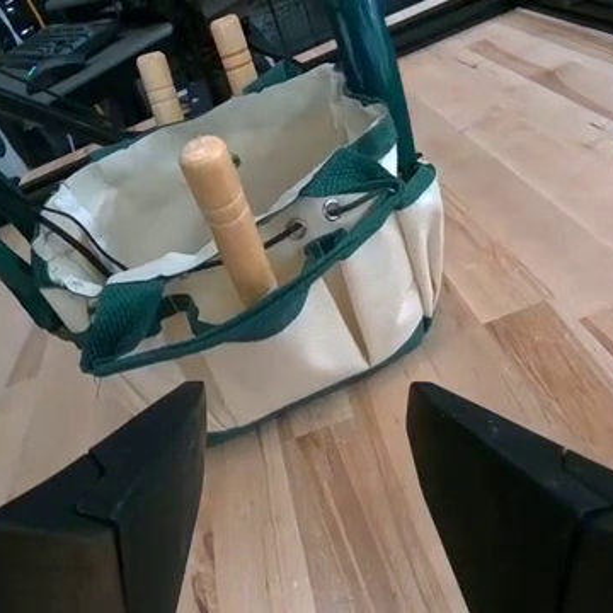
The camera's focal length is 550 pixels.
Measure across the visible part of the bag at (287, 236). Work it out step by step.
True size ~ 20.7 cm
Opposite edges: (40, 324), (436, 184)
Size in the image = sqrt((436 - 40)**2 + (324 - 184)**2) = 420 px
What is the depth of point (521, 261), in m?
0.35
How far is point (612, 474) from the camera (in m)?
0.07
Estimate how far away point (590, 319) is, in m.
0.30
